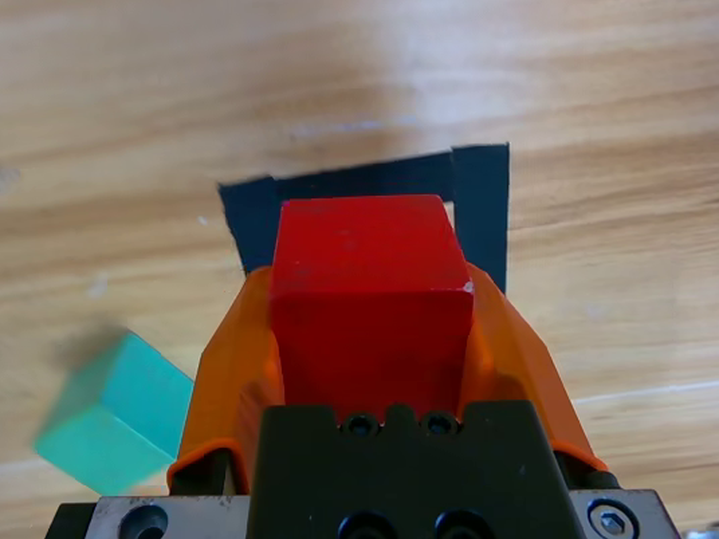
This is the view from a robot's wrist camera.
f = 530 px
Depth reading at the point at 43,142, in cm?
17.2cm.
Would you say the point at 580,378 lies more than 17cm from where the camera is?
Yes.
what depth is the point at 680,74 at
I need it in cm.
17.4cm.
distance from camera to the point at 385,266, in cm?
10.7cm.
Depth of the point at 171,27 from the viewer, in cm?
15.6cm.
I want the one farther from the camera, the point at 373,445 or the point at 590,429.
The point at 590,429.
